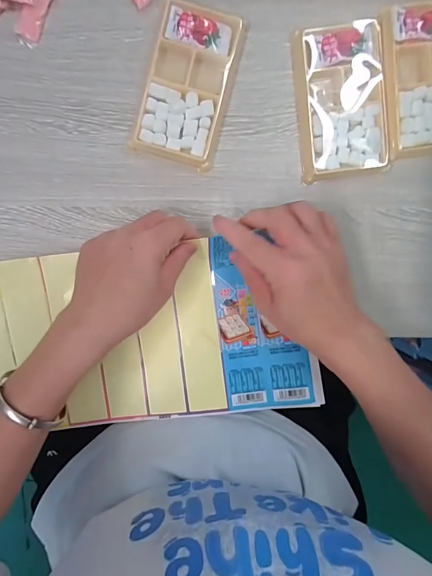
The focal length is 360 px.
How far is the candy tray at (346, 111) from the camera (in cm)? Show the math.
Edge pixels: (335, 25), (347, 172)
Actual span ≈ 13.7 cm
Span in pixels = √((347 - 335)² + (172 - 25)²) = 147 px
Distance = focal length × actual span / span in pixels = 360 × 13.7 / 147 = 33.6 cm
